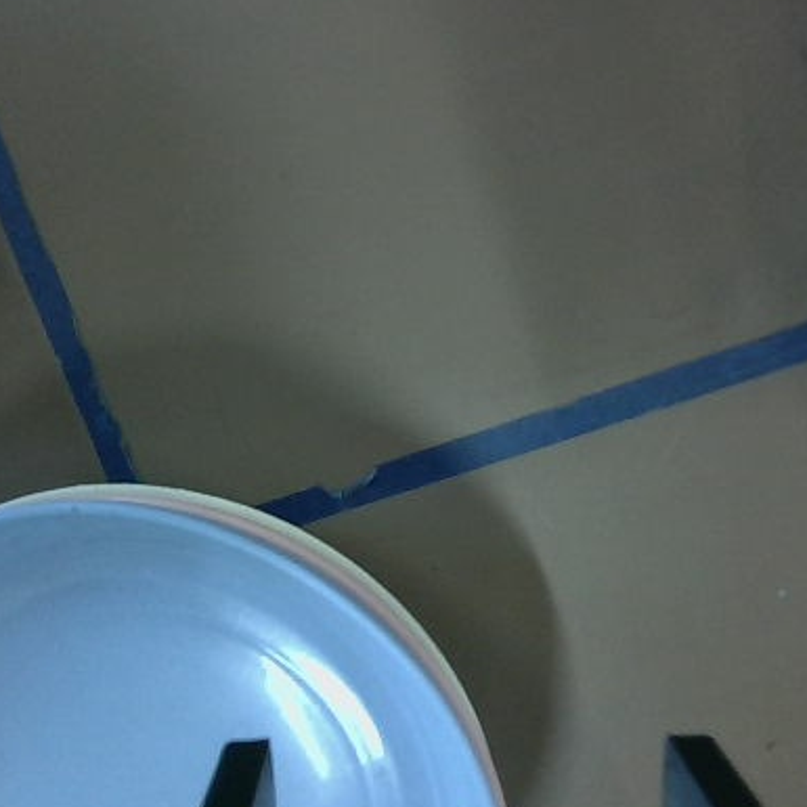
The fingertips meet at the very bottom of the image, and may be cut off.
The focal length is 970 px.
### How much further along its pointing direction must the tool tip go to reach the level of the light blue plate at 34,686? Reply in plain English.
Roughly 12.5 centimetres ahead of the tips.

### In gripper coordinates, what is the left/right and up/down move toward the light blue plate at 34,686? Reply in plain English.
You'd move 11.9 centimetres left and 3.1 centimetres down.

